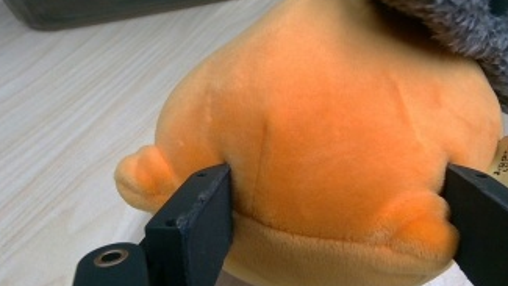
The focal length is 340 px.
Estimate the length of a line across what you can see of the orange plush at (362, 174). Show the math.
True size ≈ 8.2 cm
Edges: (202, 63), (457, 241)
Apparent size = √((457 - 202)² + (241 - 63)²) = 311 px
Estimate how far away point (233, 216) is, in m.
0.09
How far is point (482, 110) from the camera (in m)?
0.09
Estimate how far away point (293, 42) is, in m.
0.09
